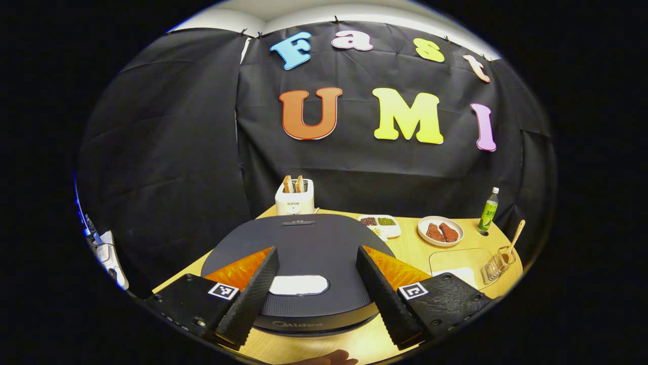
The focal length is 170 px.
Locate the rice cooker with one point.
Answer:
(298, 254)

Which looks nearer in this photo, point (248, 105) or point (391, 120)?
point (391, 120)

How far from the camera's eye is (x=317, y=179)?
2.086 ft

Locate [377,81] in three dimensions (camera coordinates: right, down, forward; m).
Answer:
(0.208, -0.443, 0.478)

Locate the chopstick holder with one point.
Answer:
[498, 263]

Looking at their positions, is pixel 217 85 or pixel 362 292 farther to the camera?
pixel 217 85

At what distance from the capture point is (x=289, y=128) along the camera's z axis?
1.982 feet

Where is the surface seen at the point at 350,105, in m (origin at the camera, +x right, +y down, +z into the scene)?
(0.099, -0.332, 0.532)

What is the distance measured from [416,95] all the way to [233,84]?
2.745 ft

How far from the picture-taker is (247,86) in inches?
22.17

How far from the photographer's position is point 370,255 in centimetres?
11.0

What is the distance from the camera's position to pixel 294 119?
59.0 centimetres

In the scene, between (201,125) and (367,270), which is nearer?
(367,270)

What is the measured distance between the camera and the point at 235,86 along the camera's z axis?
58.0 cm

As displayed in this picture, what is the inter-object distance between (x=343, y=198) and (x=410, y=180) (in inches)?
10.82

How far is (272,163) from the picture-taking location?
65.6 cm

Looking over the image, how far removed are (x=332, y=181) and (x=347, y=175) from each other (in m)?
0.063

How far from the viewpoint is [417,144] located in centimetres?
51.8

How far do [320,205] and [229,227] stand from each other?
501mm
